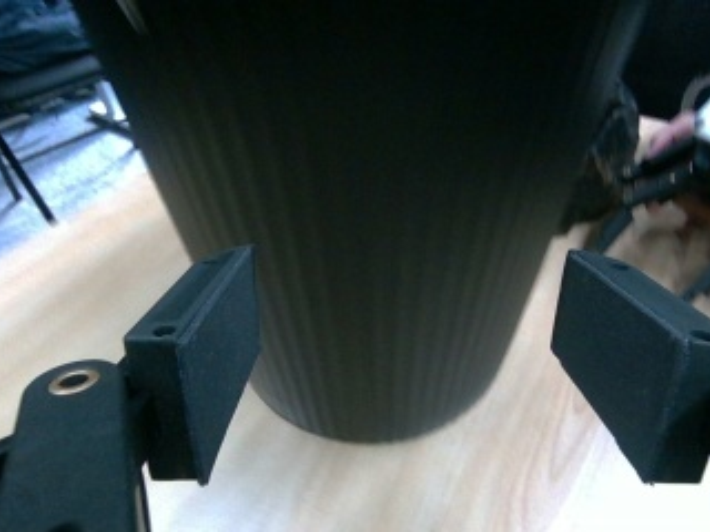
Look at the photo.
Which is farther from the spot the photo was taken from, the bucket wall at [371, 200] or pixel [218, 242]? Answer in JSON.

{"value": "pixel [218, 242]"}

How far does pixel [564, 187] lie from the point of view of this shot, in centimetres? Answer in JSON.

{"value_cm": 19.2}

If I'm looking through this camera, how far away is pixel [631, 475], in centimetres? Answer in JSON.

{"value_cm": 26.9}

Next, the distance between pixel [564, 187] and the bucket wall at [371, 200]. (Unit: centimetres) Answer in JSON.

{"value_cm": 8.6}

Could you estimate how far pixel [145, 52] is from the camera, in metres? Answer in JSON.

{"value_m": 0.142}

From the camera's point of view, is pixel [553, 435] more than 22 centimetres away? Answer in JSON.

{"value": true}

